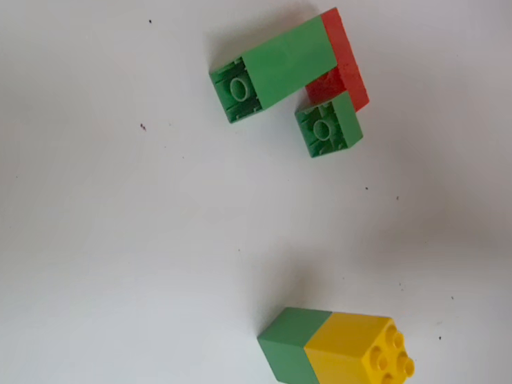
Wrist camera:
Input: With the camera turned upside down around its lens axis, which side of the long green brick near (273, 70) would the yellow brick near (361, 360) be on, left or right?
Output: Left.
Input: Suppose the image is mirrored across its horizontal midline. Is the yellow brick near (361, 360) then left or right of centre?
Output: Right.
